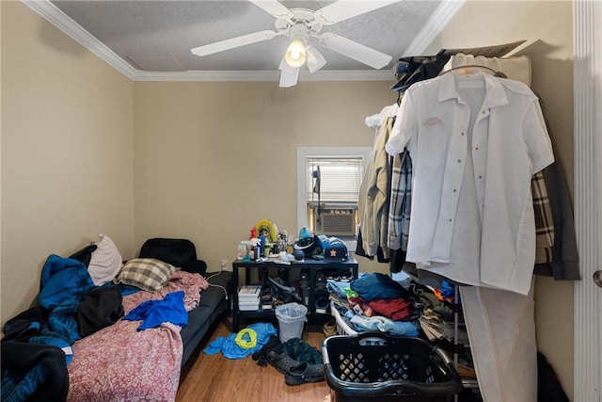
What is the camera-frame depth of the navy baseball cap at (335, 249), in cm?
254.1
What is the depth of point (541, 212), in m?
1.007
